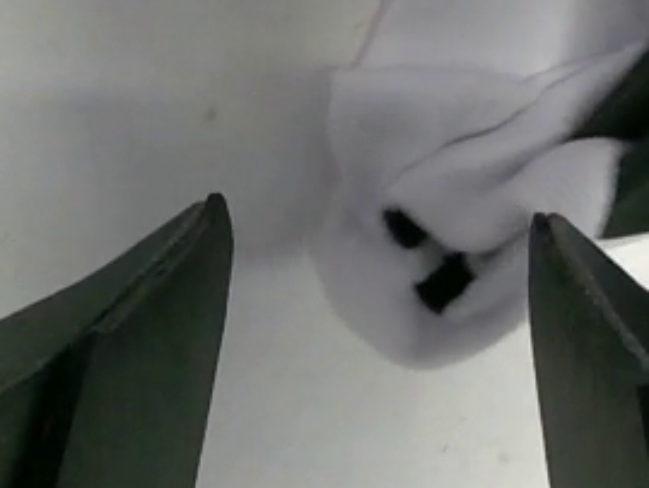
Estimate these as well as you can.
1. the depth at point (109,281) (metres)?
0.113
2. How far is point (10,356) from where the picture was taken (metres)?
0.091
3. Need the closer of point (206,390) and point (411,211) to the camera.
point (206,390)
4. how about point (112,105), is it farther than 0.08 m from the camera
Yep
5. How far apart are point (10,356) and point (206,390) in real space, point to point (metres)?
0.051
